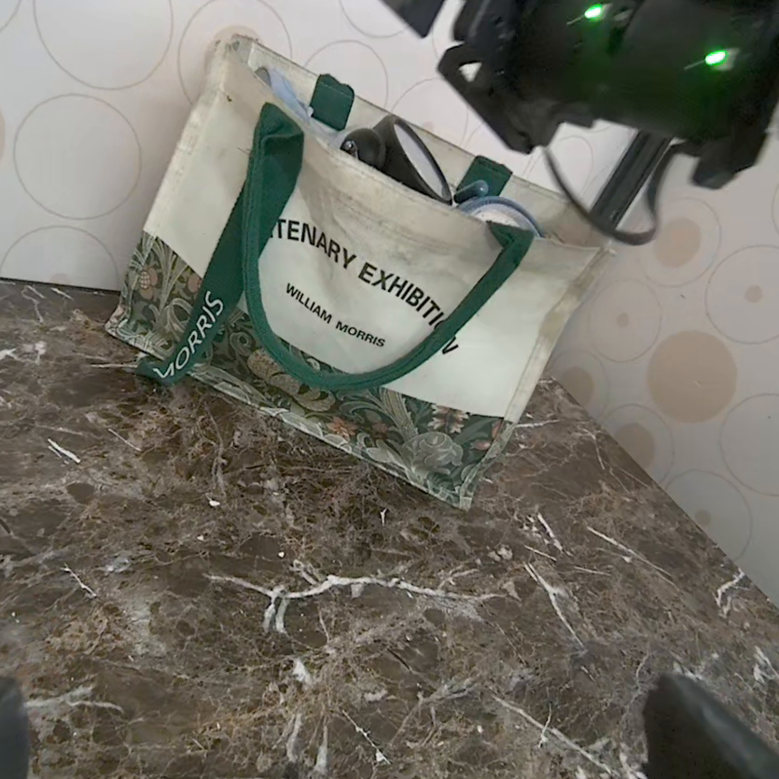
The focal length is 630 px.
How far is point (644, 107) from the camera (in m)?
0.262
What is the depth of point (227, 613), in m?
0.368
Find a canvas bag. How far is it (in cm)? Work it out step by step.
Position in the image: (370, 313)
Opposite edges: (160, 188), (541, 372)
Size in pixels = √((541 - 160)² + (372 - 188)²) = 423 px
Real size ≈ 31.1 cm
Depth = focal length × real size / size in pixels = 630 × 31.1 / 423 = 46.3 cm
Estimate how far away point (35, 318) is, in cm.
50.5
